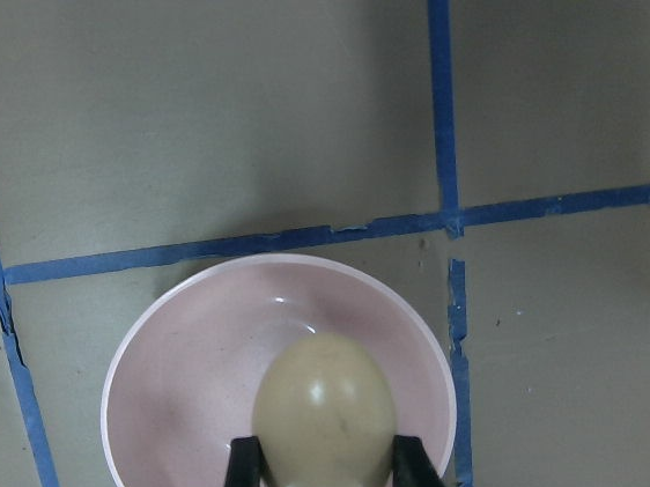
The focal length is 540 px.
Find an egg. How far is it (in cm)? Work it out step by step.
Location: (324, 410)
Endpoints: (260, 445), (395, 417)
Apparent size = sqrt((395 - 260)^2 + (445 - 417)^2) = 138 px
Real size: about 3.9 cm
Distance = focal length * real size / apparent size = 540 * 3.9 / 138 = 15.3 cm
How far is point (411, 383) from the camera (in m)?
0.249
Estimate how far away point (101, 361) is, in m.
0.289
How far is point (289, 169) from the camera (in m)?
0.266
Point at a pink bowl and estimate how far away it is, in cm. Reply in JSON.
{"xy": [189, 367], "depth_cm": 27.7}
